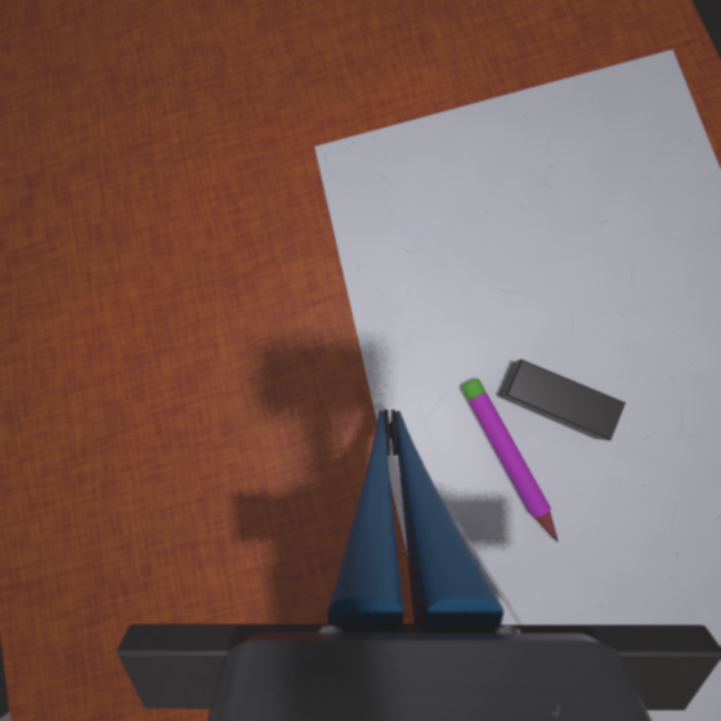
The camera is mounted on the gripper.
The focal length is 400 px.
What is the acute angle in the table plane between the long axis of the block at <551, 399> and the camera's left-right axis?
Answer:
25 degrees.
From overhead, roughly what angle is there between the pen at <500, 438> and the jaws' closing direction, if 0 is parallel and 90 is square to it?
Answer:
64 degrees.
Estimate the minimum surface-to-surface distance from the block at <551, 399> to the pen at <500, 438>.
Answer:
0.005 m.
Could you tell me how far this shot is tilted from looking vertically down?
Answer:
10 degrees.
